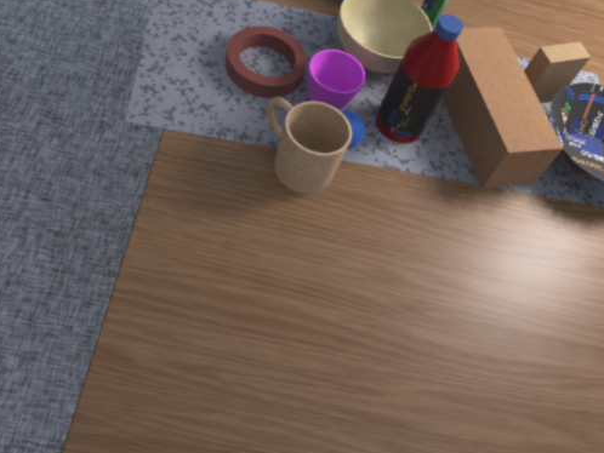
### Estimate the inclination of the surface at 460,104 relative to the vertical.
roughly 0°

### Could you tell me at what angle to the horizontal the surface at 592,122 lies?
roughly 48°

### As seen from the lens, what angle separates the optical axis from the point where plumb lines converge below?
roughly 34°

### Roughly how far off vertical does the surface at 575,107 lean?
roughly 42°

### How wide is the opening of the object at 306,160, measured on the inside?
roughly 7.2 cm

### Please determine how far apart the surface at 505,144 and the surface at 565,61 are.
roughly 19.1 cm

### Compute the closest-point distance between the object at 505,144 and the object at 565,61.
roughly 3.3 cm

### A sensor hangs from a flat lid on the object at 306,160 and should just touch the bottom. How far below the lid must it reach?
roughly 7.7 cm

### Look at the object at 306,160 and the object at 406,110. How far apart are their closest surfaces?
roughly 9.1 cm

